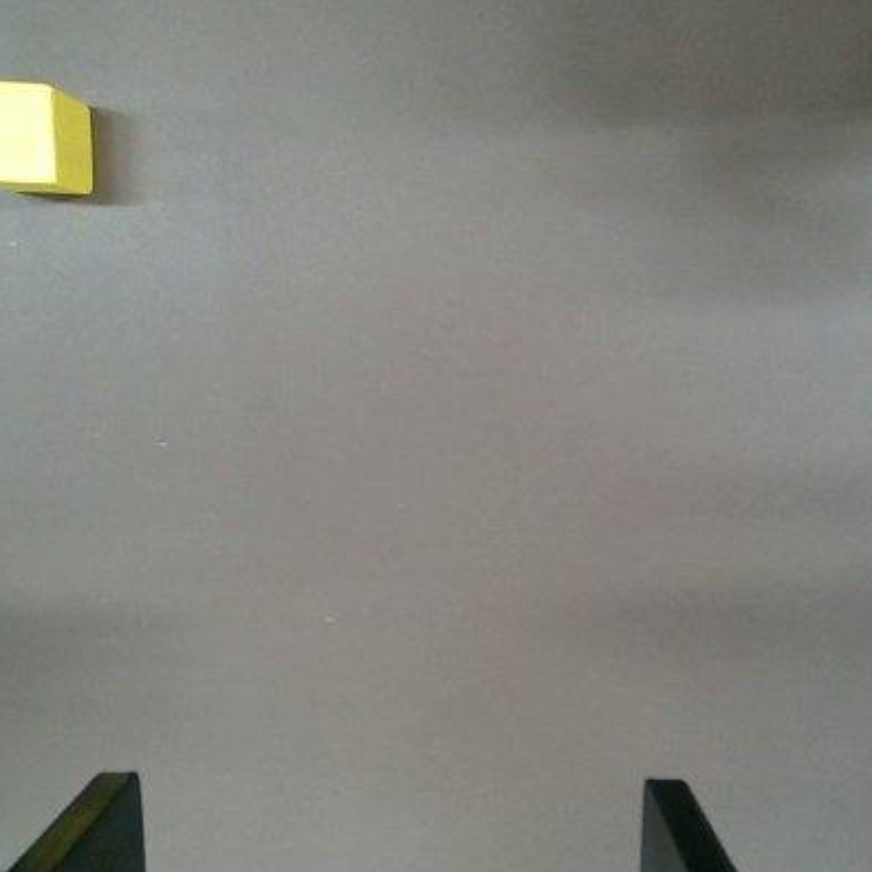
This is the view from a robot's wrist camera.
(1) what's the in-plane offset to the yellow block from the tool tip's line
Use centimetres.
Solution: Left by 20.9 centimetres; up by 20.8 centimetres
